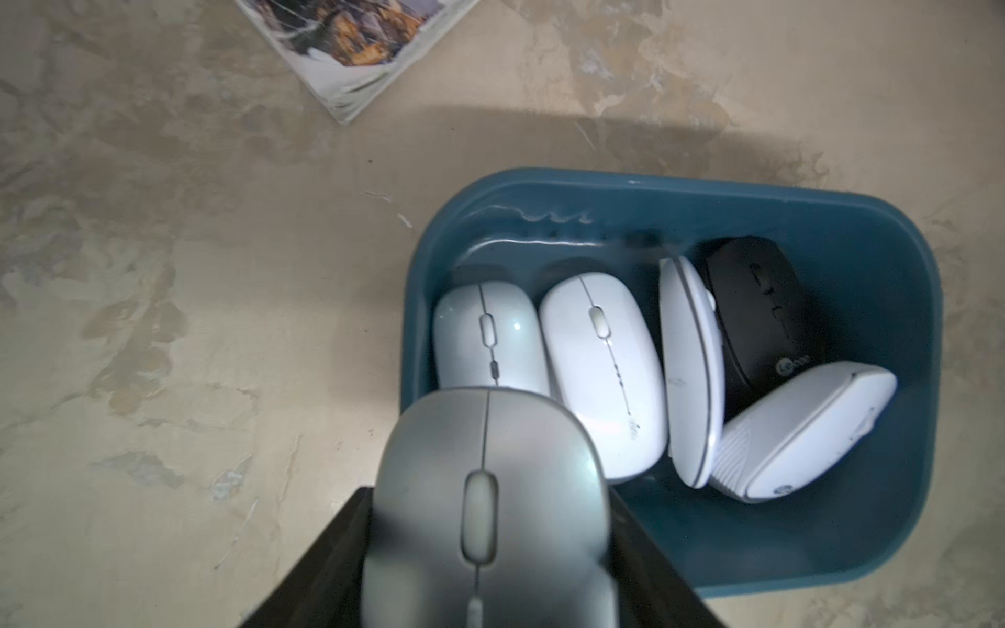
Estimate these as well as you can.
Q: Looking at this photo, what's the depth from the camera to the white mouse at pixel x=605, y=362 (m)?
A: 0.173 meters.
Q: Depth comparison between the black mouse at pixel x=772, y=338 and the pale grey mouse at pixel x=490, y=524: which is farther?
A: Farther: the black mouse
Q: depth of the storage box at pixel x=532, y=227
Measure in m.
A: That's 0.175 meters.
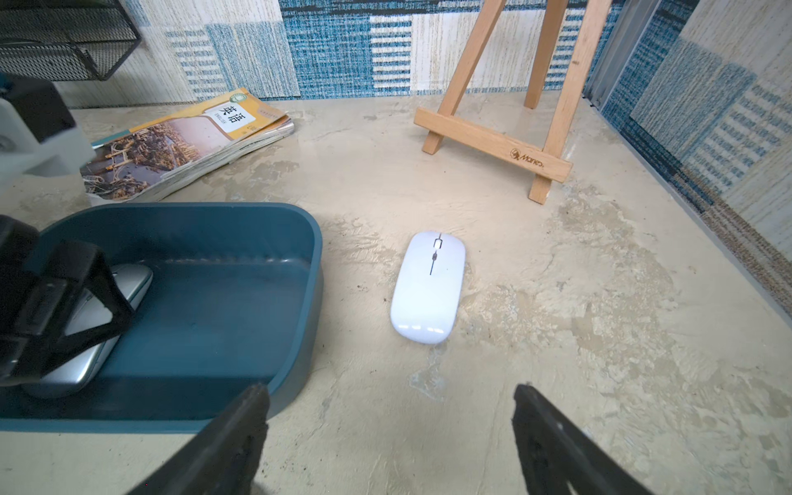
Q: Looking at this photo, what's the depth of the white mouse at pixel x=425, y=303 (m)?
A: 0.239 meters.
